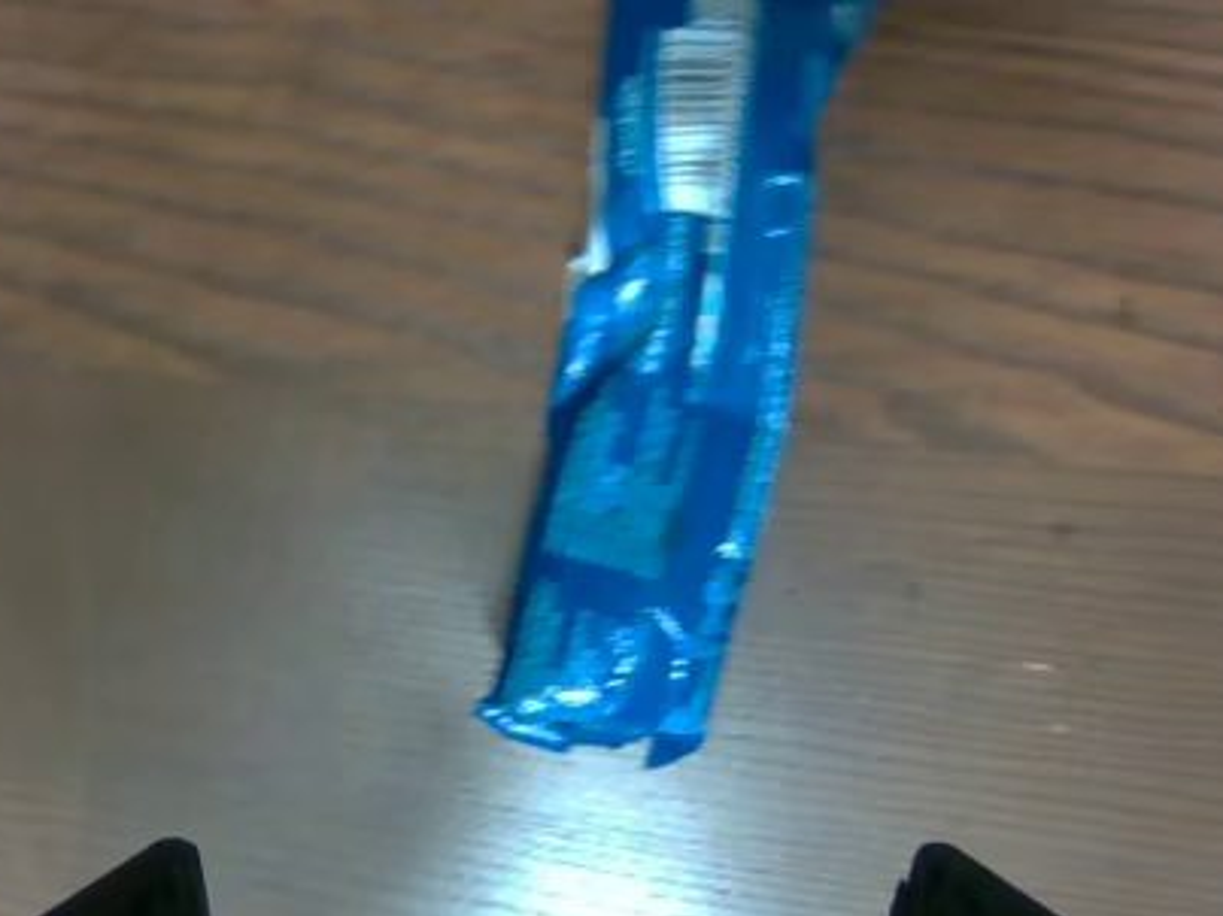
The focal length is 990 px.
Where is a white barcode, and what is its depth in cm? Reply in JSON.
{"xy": [714, 92], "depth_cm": 19.5}
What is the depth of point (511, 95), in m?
0.23
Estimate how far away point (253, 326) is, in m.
0.25
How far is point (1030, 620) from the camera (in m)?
0.25
